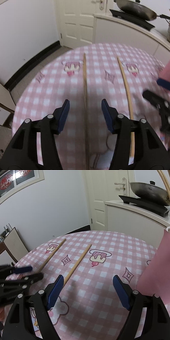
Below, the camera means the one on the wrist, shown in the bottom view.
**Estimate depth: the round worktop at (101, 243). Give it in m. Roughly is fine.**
About 0.22 meters.

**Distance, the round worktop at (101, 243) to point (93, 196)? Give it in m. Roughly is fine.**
About 1.26 meters.

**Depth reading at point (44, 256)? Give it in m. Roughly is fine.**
It's 0.22 meters away.

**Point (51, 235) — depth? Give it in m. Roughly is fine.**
The depth is 1.39 meters.

